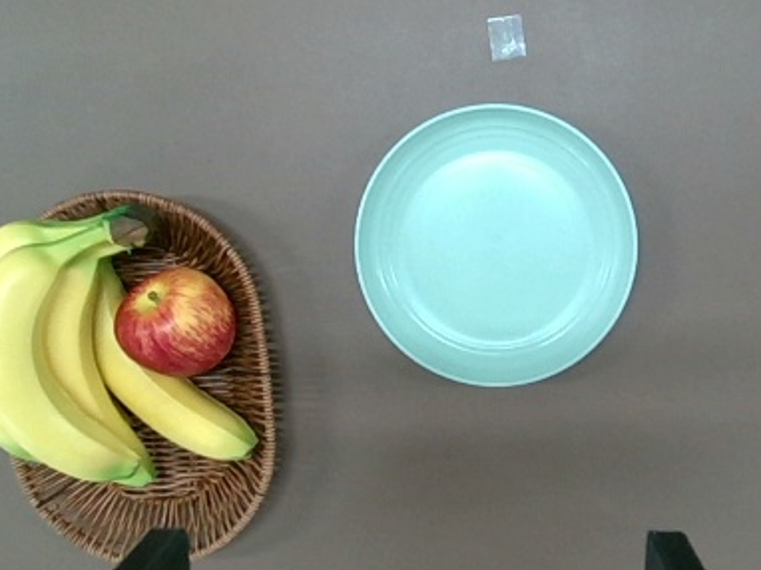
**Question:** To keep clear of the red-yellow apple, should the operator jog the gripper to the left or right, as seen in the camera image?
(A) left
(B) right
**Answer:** B

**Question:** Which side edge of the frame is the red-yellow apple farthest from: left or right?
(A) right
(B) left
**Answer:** A

